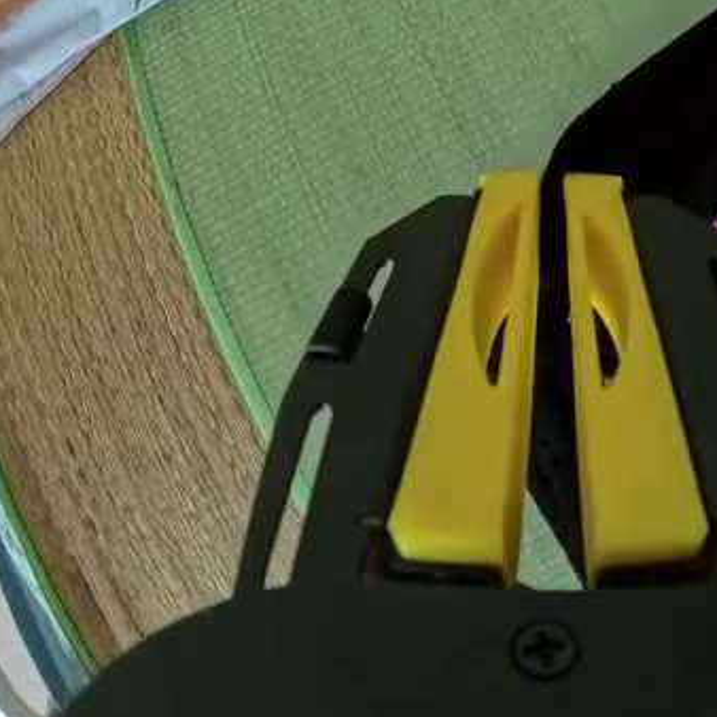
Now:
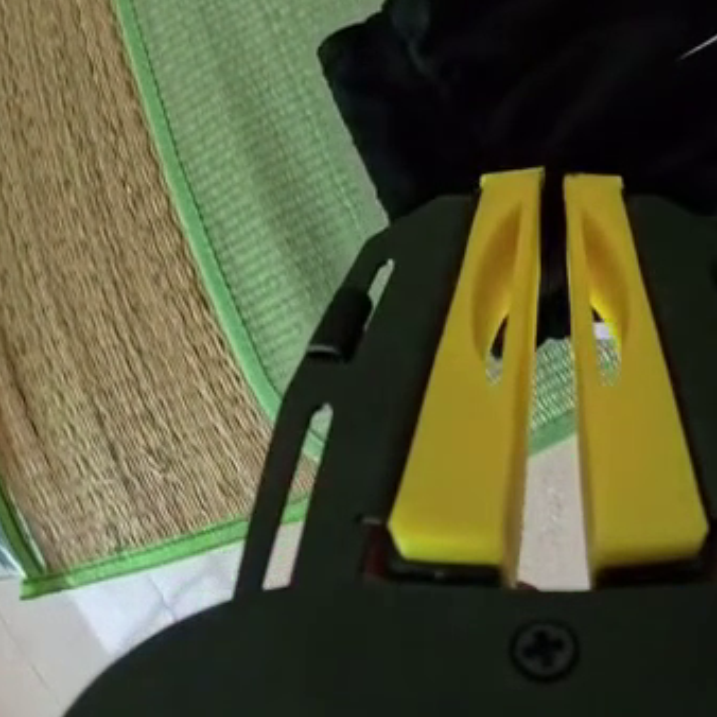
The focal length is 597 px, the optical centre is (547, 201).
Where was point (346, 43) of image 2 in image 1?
hidden
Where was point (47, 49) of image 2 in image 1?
[122, 317]
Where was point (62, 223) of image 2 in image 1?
[168, 494]
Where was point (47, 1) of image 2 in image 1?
[112, 262]
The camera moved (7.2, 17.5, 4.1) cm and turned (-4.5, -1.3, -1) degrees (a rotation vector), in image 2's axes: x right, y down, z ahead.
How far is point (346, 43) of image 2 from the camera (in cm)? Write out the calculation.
Same point in image 1: hidden, so can't triangulate
Estimated depth ≈ 36.1 cm
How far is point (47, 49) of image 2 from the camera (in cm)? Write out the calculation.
Same point in image 1: (122, 317)
Lens distortion: too large to triangulate
Estimated depth ≈ 36.9 cm
